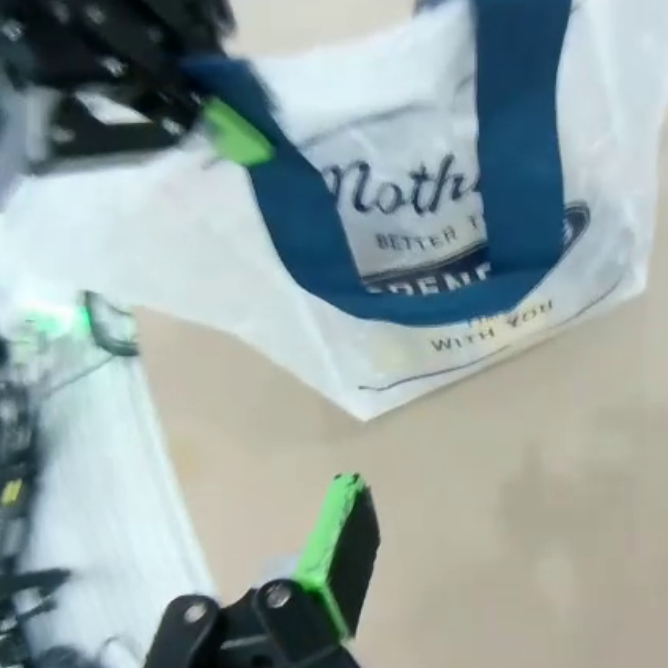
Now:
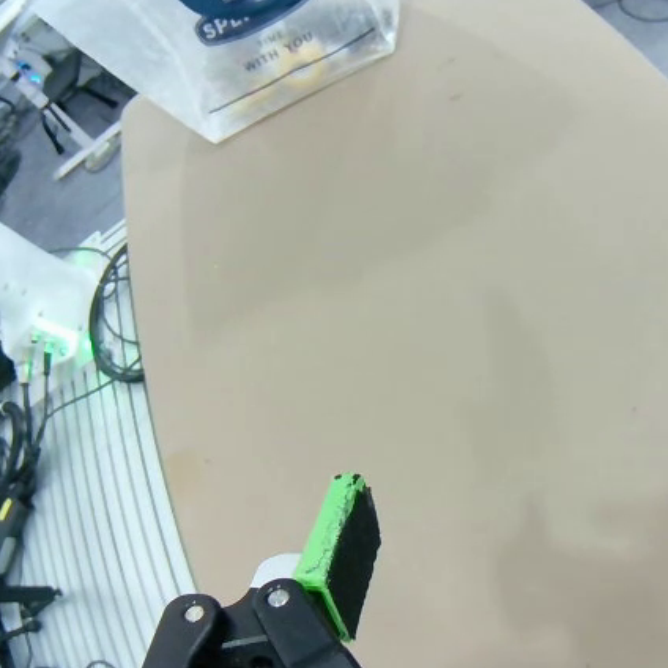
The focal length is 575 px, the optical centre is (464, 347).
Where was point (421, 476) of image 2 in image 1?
[423, 463]
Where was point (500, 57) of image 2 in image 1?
hidden
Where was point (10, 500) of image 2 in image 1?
[20, 480]
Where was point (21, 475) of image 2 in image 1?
[25, 455]
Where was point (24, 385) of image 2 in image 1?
[19, 365]
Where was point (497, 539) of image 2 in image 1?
[500, 527]
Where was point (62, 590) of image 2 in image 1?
[72, 569]
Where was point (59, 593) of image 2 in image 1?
[68, 573]
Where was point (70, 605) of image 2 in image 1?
[81, 584]
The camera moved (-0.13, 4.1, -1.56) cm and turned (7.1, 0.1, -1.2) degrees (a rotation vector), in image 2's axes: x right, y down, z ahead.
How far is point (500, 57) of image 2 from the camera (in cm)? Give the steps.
In image 1: hidden, so can't triangulate
Estimated depth ≈ 58.4 cm
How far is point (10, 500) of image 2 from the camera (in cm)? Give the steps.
In image 1: (20, 480)
Lens distortion: too large to triangulate
Estimated depth ≈ 70.2 cm
